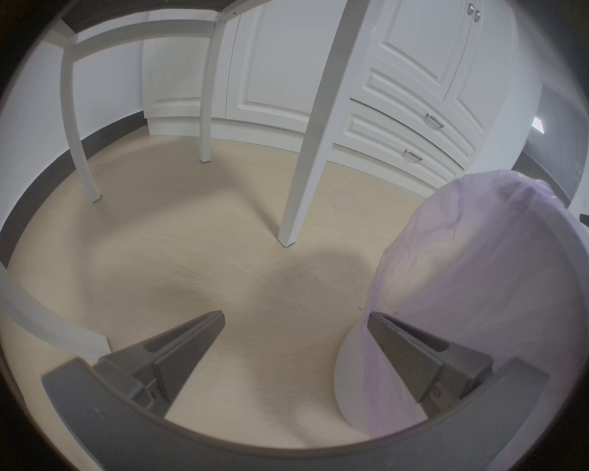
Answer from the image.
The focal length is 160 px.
Distance between the surface at [228, 131] and the surface at [165, 282] please
Give it in cm.
60.5 centimetres.

Does the surface at [165, 282] lie beyond 40 centimetres of the camera? (yes/no)
No.

Between the surface at [228, 131] and the surface at [188, 287], which is nearer the lens?
The surface at [188, 287].

What's the distance from my viewpoint to the surface at [195, 330]? Give it in cm.
6.3 centimetres.

Estimate depth: the surface at [354, 106]. Give it in cm.
45.5 centimetres.

From the camera's viewpoint, is the surface at [293, 244] closer in than the surface at [408, 166]? (yes/no)
Yes.

how far is the surface at [188, 287] from the surface at [354, 106] in real life
Give it in cm.
70.3 centimetres.

